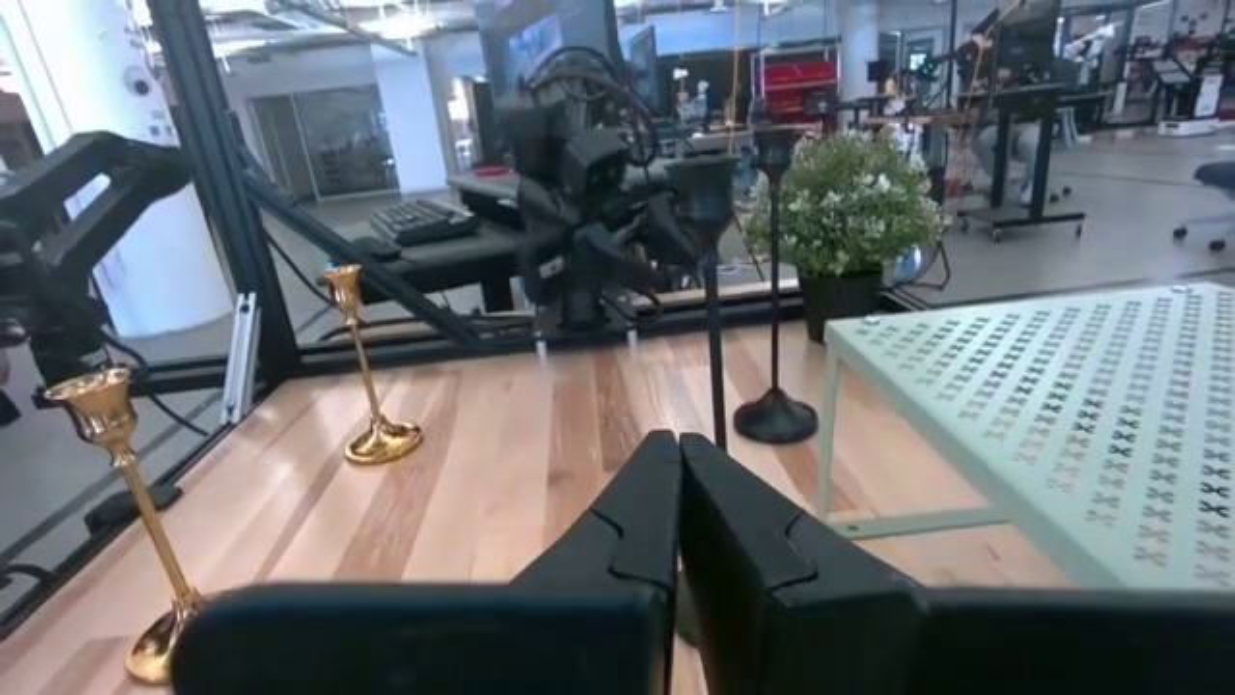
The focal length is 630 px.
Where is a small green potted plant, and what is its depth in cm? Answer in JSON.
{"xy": [859, 211], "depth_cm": 56.2}
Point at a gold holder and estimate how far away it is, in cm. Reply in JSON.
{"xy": [388, 441], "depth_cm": 53.3}
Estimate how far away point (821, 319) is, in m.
0.65
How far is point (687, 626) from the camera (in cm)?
30.9
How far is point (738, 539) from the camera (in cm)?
6.8
